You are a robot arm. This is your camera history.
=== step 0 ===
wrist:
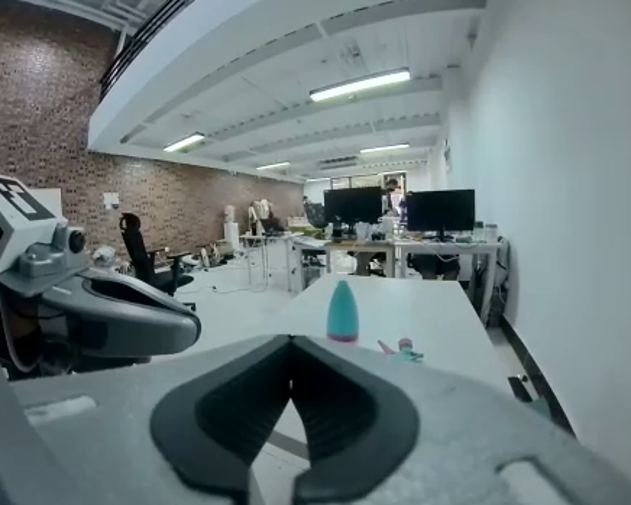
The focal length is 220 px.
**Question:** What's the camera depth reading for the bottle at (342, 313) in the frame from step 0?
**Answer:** ~0.52m

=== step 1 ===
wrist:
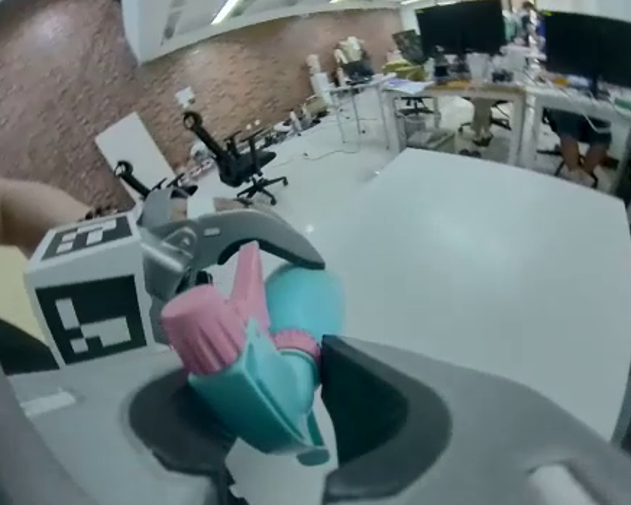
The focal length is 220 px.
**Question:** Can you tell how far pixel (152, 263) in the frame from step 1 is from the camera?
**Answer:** ~0.11m

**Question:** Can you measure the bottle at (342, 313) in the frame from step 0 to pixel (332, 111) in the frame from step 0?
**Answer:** ~4.09m

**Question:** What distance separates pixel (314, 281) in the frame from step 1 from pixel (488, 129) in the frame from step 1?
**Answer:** ~2.41m

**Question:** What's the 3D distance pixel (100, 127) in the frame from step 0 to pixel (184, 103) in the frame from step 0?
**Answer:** ~1.46m

